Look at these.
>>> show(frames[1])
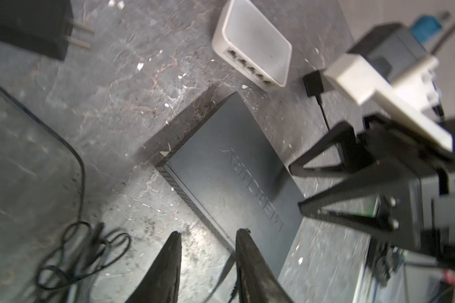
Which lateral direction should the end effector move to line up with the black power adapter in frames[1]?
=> left
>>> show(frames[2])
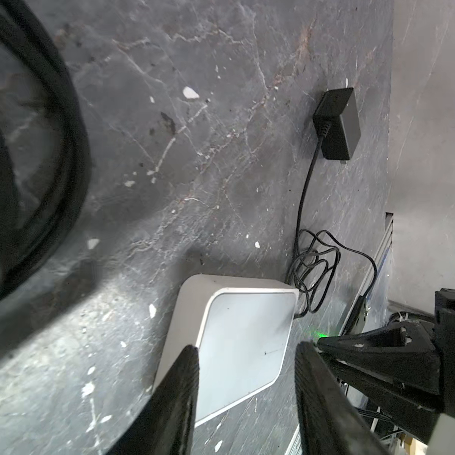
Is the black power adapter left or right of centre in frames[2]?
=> right
